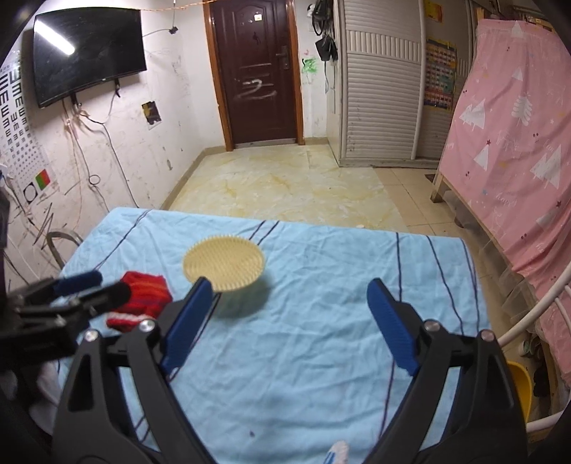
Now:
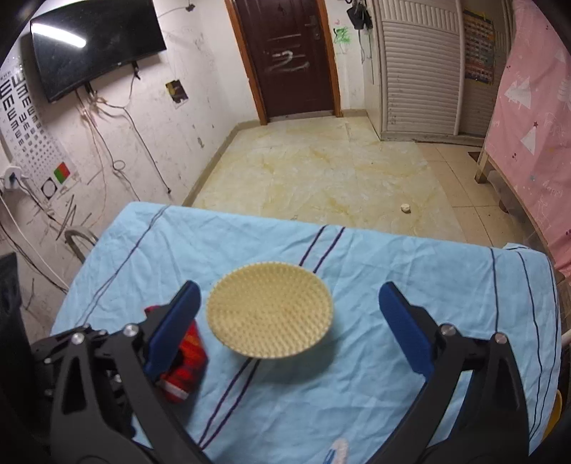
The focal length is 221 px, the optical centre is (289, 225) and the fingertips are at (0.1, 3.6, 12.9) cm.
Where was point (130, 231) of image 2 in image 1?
[117, 228]
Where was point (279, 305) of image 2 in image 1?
[232, 263]
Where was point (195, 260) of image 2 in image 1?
[172, 244]
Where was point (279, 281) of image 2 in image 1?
[231, 246]
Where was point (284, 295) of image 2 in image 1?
[234, 256]
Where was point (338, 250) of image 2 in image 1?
[273, 233]
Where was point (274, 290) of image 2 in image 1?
[227, 253]
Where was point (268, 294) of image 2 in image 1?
[224, 255]
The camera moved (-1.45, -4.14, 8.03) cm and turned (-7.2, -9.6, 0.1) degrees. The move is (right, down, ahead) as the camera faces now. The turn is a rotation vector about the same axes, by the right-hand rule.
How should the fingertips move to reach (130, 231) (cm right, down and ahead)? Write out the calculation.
Match in image 1: (117, 228)
Lens distortion: too large to triangulate
Estimated depth ≈ 24.7 cm
Right of the camera ≈ -22.1 cm
Down from the camera ≈ 0.9 cm
Offset = (right, down, depth) − fingertips = (-22.1, 0.9, 24.7) − (0.1, 3.6, 12.9) = (-22.2, -2.7, 11.8) cm
Between the fingers? no
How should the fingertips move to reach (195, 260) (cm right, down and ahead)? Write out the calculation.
Match in image 1: (172, 244)
Lens distortion: noticeable, but triangulation still works here
With the camera's turn undone = (172, 244) rotated by (7.2, 9.6, -0.1) degrees = (216, 216)
Shift in y = 216 − 260 = -44 px
Pixels from centre = 216 − 225 = -9 px
Depth = (focal length × move down − pixels from centre × move ahead) / shift = (221 × (-4.14) − (-9) × 8.03) / (-44) = (-914.94 − (-72.27)) / (-44) = -842.67 / (-44) = 19.2 cm
Right of the camera ≈ -8.9 cm
Down from the camera ≈ 3.3 cm
Offset = (right, down, depth) − fingertips = (-8.9, 3.3, 19.2) − (0.1, 3.6, 12.9) = (-9.0, -0.3, 6.3) cm
Between the fingers? no
